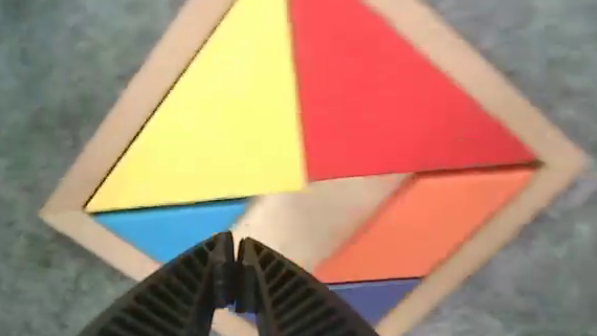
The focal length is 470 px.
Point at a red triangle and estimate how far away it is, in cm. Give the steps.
Position in the image: (381, 111)
Opposite edges: (307, 163), (411, 46)
Size in the image = sqrt((411 - 307)^2 + (163 - 46)^2) = 157 px
True size: about 4.7 cm
Distance from the camera = focal length * true size / size in the image = 470 * 4.7 / 157 = 14.1 cm
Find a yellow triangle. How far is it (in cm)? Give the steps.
Position in the image: (223, 136)
Opposite edges: (180, 78), (304, 168)
Size in the image = sqrt((304 - 180)^2 + (168 - 78)^2) = 153 px
True size: about 4.8 cm
Distance from the camera = focal length * true size / size in the image = 470 * 4.8 / 153 = 14.7 cm
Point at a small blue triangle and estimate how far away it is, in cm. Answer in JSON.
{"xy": [162, 231], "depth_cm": 15.9}
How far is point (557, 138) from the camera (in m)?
0.154
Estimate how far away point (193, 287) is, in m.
0.106
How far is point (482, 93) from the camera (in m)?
0.148
